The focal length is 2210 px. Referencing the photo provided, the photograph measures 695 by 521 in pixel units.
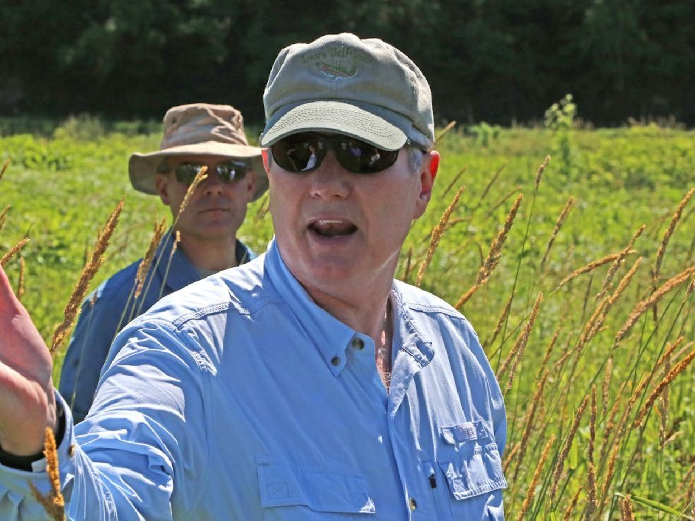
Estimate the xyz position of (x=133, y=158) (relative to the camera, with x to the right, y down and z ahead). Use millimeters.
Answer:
(-863, -412, 8897)

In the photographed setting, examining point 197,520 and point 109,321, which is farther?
point 109,321

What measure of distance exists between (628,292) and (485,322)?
2325 millimetres

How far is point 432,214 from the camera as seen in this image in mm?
20220

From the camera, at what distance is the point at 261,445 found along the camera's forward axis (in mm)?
3500

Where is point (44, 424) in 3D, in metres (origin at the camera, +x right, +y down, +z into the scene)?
(-0.34, 0.18, 2.49)

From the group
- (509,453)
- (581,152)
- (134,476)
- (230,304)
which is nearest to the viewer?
(134,476)

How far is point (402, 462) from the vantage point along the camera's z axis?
12.5 ft

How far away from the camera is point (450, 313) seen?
184 inches

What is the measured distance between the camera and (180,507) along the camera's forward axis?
3.37 m

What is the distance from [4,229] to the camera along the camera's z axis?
21.7 meters

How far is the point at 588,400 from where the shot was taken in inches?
197

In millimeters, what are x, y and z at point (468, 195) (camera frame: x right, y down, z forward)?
(1499, -804, 27331)

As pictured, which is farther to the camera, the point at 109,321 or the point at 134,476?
the point at 109,321

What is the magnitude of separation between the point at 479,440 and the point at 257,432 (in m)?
0.81

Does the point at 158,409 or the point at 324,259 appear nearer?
the point at 158,409

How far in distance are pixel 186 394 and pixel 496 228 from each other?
19590 mm

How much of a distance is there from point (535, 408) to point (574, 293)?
27.3ft

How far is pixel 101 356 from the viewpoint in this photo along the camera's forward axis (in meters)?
6.49

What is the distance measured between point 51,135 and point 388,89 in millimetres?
47312

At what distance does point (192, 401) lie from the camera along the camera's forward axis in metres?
3.42

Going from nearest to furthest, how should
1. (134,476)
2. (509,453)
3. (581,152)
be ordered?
(134,476), (509,453), (581,152)

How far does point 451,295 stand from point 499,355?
403 inches
